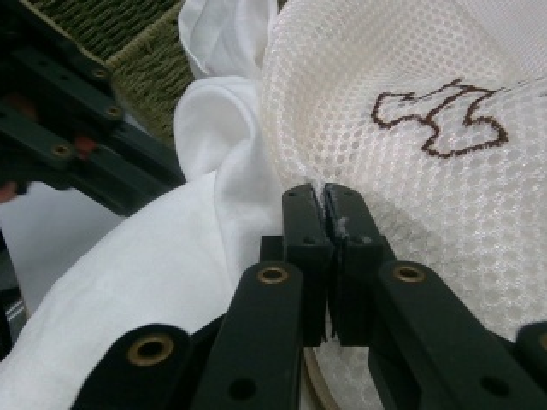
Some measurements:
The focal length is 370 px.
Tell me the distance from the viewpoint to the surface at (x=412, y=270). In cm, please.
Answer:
about 7.2cm
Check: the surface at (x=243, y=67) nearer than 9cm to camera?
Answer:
no
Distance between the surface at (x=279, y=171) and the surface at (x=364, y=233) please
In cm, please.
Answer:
about 6.0cm
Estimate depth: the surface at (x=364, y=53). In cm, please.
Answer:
about 16.7cm
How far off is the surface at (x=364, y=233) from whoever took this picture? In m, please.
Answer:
about 0.082m
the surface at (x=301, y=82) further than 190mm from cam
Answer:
no
